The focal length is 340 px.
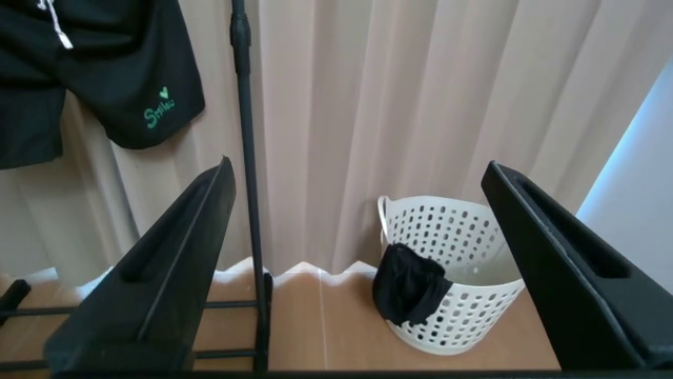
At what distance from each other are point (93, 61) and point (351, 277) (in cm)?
96.7

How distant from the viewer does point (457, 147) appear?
3.218 ft

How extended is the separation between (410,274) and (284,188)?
429 millimetres

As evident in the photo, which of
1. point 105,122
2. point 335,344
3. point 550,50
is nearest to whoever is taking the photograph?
point 105,122

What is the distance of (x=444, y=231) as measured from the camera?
3.784 ft

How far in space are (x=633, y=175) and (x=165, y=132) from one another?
123.7cm

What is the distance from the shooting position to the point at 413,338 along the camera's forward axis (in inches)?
38.16

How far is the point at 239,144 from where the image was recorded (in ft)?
3.153

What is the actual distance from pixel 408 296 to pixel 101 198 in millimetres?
830

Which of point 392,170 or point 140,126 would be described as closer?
point 140,126

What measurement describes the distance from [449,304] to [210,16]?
2.871 ft

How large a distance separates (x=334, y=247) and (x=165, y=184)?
1.799ft

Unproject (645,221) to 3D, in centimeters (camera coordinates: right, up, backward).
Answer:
(84.6, -8.2, -91.5)

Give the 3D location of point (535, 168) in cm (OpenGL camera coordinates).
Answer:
(60.6, 6.8, -101.9)

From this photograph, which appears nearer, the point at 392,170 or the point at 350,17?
the point at 350,17

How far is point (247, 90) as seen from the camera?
0.609 meters

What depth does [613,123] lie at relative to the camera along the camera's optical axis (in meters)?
0.937

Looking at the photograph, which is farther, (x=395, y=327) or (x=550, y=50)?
(x=395, y=327)

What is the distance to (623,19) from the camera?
79.2 centimetres

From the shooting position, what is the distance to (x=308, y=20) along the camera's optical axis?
78.2 cm

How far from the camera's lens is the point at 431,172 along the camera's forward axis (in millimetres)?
1031

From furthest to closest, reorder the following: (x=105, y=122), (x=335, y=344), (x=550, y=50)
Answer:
(x=335, y=344), (x=550, y=50), (x=105, y=122)

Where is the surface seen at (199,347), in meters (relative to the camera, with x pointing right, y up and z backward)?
(-0.384, -0.442, -0.955)
